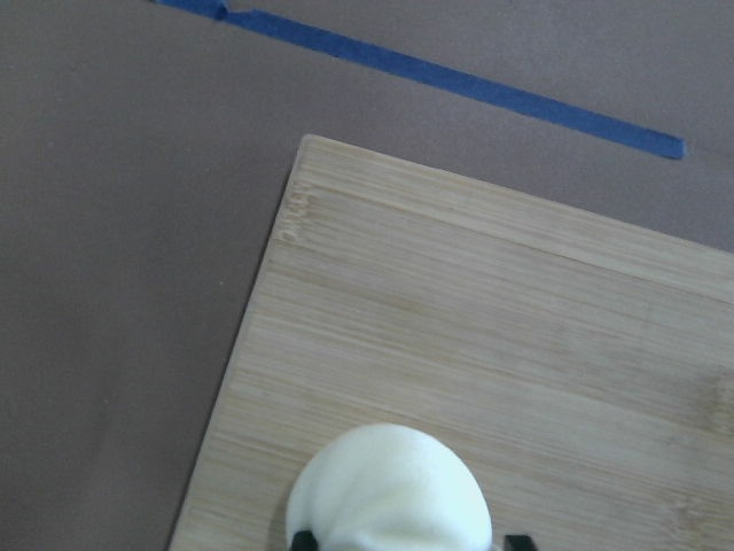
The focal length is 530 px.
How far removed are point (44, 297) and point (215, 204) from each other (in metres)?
0.068

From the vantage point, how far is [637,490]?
0.178m

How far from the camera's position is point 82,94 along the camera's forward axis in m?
0.202

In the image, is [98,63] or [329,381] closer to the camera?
[329,381]

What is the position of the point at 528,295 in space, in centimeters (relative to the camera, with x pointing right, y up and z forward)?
(5.7, -0.8, 18.8)

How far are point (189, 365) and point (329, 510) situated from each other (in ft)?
0.241

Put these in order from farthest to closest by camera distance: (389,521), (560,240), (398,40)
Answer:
(398,40)
(560,240)
(389,521)

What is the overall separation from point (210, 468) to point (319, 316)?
0.197ft

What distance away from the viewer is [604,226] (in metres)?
0.195

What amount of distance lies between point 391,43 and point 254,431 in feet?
0.520

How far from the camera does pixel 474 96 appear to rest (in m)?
0.214

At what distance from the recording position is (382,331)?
0.182 m

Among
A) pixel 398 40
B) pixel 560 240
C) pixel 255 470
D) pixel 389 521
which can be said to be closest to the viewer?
pixel 389 521

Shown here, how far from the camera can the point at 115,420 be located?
0.183 meters

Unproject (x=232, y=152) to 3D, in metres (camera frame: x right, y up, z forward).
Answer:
(-0.052, 0.047, 0.203)

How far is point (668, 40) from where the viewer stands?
224mm

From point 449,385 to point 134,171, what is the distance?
0.139 meters

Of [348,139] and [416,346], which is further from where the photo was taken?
[348,139]

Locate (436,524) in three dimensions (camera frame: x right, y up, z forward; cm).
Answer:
(1.7, -6.4, 13.5)

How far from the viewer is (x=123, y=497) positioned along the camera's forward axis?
17.9 cm

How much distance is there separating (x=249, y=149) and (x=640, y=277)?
0.152 meters

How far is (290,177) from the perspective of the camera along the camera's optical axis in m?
0.190

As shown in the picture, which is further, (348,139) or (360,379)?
(348,139)
